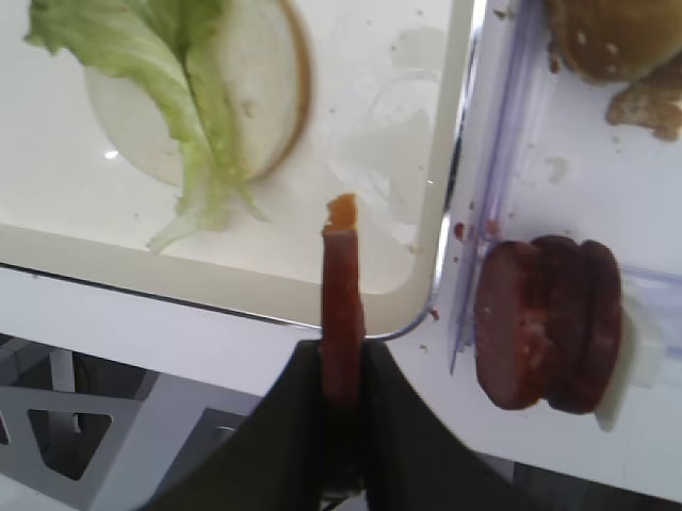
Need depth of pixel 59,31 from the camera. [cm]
18.0cm from the camera.

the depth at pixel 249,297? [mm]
About 232mm from the camera.

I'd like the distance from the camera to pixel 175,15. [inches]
6.9in, roughly.

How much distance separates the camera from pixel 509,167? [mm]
I'd estimate 207mm.

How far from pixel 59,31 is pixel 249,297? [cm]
Somewhere around 12.4cm.

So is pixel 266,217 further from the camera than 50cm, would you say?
no

